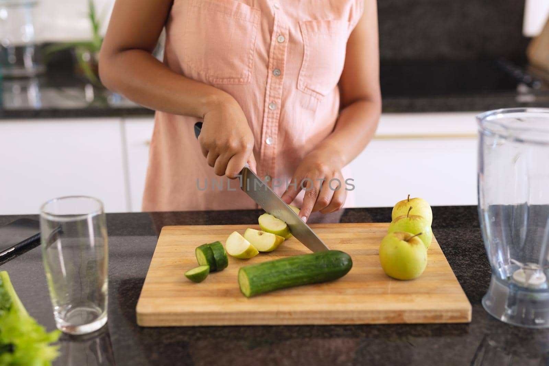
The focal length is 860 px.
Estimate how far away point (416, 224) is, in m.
1.065
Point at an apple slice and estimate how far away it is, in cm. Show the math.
Location: (263, 239)
Opposite edges: (244, 234), (280, 244)
Apparent span = √((280 − 244)² + (244 − 234)²) = 37 px
Actual span ≈ 4.8 cm
Depth = focal length × actual span / apparent span = 860 × 4.8 / 37 = 111.6 cm
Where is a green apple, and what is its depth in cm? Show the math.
Location: (403, 256)
Opposite edges: (385, 236), (420, 275)
Apparent span = √((420 − 385)² + (275 − 236)²) = 52 px
Actual span ≈ 6.2 cm
Depth = focal length × actual span / apparent span = 860 × 6.2 / 52 = 102.5 cm
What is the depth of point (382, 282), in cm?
101.0
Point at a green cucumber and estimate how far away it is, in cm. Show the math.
Location: (293, 272)
Opposite edges: (238, 282), (351, 260)
Apparent span = √((351 − 238)² + (282 − 260)²) = 115 px
Actual span ≈ 13.4 cm
Depth = focal length × actual span / apparent span = 860 × 13.4 / 115 = 100.2 cm
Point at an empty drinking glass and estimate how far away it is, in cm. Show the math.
Location: (75, 261)
Opposite edges: (71, 197), (82, 333)
Apparent span = √((82 − 71)² + (333 − 197)²) = 136 px
Actual span ≈ 14.7 cm
Depth = focal length × actual span / apparent span = 860 × 14.7 / 136 = 93.0 cm
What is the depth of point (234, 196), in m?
1.352
